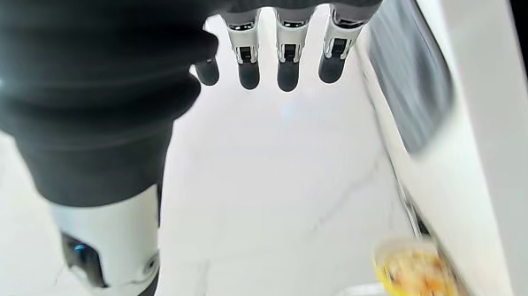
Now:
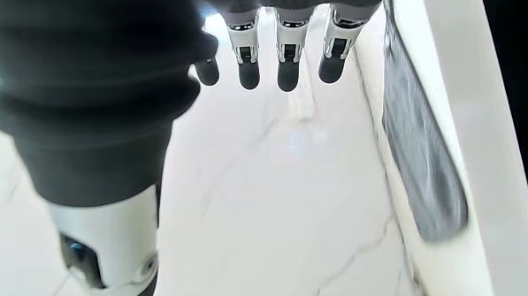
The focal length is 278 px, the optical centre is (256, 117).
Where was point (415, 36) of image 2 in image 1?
out of view
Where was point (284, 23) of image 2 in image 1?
on the gripper
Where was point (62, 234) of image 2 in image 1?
on the gripper
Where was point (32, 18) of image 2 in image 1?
on the gripper
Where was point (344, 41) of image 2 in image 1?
on the gripper
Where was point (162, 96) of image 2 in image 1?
on the gripper
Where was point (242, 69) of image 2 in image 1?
on the gripper
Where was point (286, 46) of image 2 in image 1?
on the gripper
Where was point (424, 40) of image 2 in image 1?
out of view
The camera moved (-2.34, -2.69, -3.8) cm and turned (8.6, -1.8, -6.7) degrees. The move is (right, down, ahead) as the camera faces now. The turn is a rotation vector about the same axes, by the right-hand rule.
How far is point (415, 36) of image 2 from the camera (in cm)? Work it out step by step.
Match in image 1: out of view, so can't triangulate
Depth by eye ≈ 31.9 cm
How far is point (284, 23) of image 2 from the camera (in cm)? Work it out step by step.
Match in image 1: it moves with the camera, so can't triangulate
Depth by eye ≈ 14.0 cm
